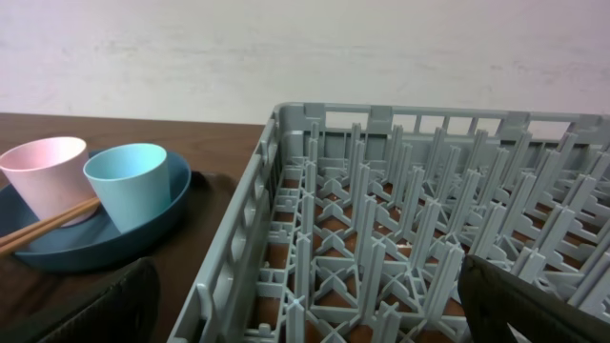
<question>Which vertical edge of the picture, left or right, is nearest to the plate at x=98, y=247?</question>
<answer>left</answer>
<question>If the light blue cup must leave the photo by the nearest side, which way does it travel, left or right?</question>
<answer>left</answer>
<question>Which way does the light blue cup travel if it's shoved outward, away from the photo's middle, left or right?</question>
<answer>left</answer>
